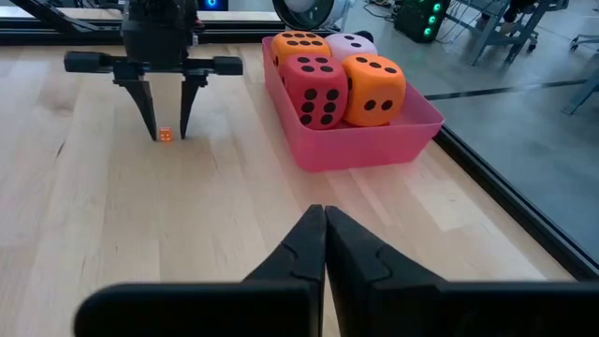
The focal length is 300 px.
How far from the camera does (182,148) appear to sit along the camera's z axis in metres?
0.366

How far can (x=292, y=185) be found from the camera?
34.4 cm

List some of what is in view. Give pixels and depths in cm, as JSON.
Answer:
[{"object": "pink tray", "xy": [374, 144], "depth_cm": 35.6}]

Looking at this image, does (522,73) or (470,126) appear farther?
(522,73)

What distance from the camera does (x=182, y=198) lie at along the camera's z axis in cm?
31.1

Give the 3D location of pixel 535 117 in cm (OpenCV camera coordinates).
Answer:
(189.1, -40.2, 238.0)

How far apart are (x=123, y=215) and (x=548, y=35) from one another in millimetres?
5214

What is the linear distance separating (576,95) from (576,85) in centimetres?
64.6

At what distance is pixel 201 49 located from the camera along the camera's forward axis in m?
0.571

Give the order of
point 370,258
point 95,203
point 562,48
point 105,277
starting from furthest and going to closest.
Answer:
point 562,48, point 95,203, point 105,277, point 370,258

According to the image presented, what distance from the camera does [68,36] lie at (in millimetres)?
514

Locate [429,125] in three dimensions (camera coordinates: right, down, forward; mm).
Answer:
(154, -49, 352)

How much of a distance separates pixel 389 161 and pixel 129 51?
31.8 cm

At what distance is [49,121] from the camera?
371 millimetres

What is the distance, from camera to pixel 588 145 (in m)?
2.158

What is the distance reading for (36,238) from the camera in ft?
0.854

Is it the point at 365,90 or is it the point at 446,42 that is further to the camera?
the point at 446,42

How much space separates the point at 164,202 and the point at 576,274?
41.6 cm
